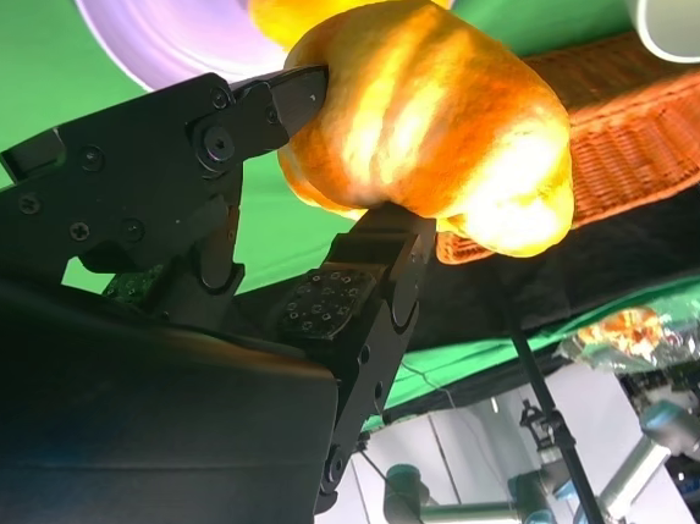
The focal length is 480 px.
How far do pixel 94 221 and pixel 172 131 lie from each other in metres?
0.027

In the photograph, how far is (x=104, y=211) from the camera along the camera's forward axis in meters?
0.094

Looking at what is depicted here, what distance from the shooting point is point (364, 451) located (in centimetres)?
184.8

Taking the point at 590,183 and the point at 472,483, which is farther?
the point at 472,483

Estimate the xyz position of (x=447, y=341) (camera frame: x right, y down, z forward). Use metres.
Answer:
(0.179, 0.146, 0.872)

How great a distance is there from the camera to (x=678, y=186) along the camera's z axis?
1.553 ft

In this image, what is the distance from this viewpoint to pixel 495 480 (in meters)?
1.603

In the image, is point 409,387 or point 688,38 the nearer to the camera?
point 688,38

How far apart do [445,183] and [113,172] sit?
95 millimetres

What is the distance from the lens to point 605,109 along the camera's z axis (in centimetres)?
31.0

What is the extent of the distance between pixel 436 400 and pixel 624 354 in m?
0.442

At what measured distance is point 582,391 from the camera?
1793mm

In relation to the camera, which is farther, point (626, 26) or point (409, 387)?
point (409, 387)

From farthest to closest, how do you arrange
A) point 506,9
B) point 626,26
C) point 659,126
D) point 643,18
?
point 659,126, point 626,26, point 506,9, point 643,18

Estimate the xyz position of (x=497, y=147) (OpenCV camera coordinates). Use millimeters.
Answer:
(45, -35, 144)

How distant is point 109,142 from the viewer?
0.093 metres

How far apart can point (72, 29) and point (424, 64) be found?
19.2 cm

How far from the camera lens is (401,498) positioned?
135.6cm

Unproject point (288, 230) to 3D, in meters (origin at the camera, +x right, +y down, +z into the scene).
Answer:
(-0.061, -0.031, 0.471)

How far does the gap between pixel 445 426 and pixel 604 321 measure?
106.1 centimetres

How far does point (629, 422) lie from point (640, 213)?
1147 mm

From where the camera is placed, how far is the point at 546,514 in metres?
1.228

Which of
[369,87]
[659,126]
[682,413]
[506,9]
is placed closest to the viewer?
[369,87]
